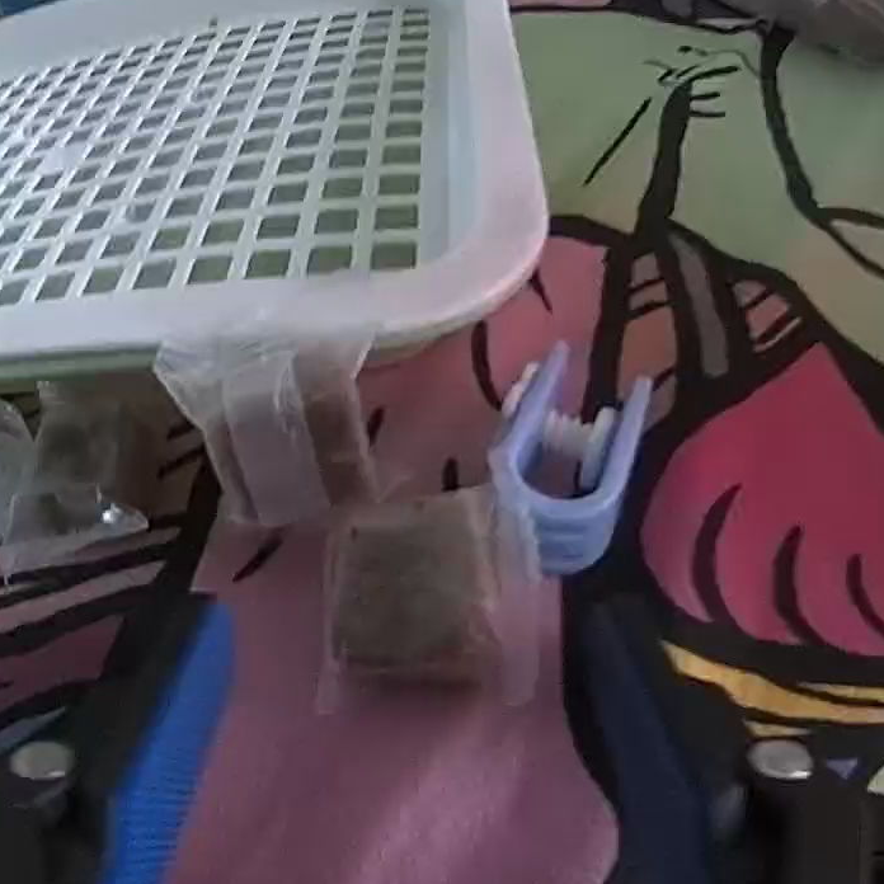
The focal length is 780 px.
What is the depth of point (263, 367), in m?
0.120
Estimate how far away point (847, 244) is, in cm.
18.3
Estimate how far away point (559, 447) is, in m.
0.142
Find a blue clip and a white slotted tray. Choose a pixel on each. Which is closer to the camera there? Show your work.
Blue clip: pixel (572, 531), depth ≈ 12.9 cm
White slotted tray: pixel (296, 141), depth ≈ 23.6 cm
Comparison: 12.9 < 23.6
Closer: blue clip
